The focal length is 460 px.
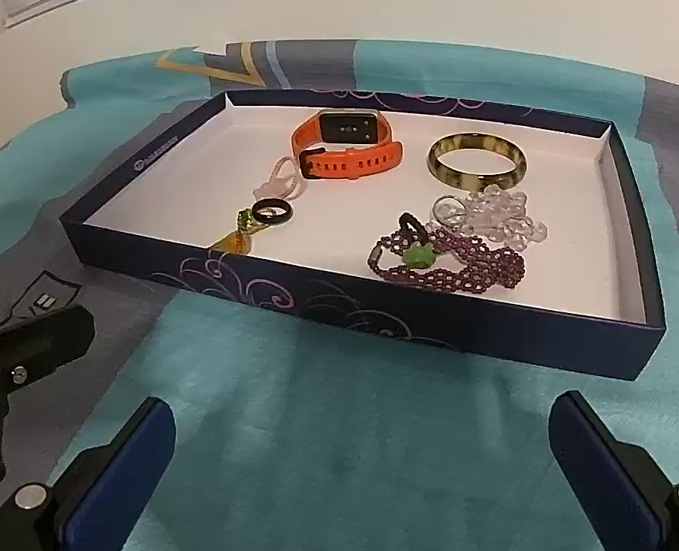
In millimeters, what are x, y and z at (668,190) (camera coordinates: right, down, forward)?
(211, -55, 237)

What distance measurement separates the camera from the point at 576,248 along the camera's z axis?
21.1 centimetres

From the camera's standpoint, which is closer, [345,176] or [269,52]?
[345,176]

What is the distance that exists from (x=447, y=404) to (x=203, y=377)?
97 millimetres

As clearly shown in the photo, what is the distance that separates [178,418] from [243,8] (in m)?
0.404

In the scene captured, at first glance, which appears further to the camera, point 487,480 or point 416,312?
point 416,312

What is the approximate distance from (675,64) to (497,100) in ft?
0.545

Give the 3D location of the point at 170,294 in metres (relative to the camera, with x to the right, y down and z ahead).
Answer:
(-0.084, 0.010, 0.217)

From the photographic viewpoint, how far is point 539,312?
145 millimetres

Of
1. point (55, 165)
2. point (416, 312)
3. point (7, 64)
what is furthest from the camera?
point (7, 64)

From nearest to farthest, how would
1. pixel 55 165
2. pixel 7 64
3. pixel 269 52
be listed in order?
pixel 55 165 → pixel 269 52 → pixel 7 64

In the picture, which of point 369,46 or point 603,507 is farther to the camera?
point 369,46

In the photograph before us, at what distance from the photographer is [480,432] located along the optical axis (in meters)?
0.148

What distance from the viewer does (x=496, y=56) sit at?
0.336 m

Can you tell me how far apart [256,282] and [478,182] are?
13.9 cm

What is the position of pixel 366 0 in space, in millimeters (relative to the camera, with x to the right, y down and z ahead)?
(22, -246, 358)

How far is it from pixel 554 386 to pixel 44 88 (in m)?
0.787

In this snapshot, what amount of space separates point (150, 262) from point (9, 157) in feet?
1.185

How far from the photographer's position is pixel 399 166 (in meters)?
0.281

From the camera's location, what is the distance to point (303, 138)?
302 millimetres

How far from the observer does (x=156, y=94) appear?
47.9 centimetres

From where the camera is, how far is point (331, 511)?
134 millimetres

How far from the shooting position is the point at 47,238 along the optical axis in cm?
26.9
